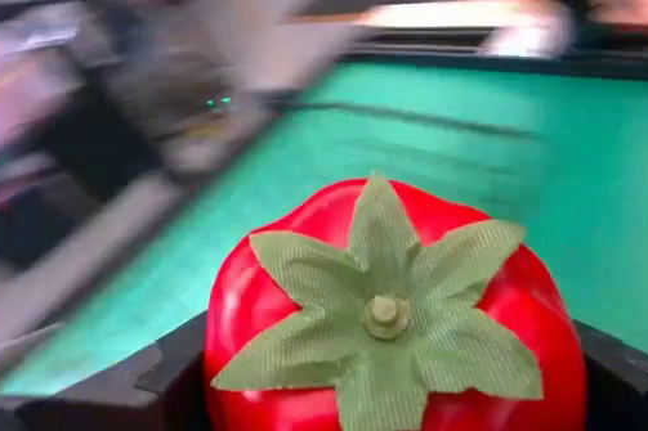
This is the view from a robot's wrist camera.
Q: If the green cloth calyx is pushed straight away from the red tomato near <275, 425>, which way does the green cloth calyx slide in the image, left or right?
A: right
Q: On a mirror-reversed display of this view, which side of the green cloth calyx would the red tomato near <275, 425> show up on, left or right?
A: right
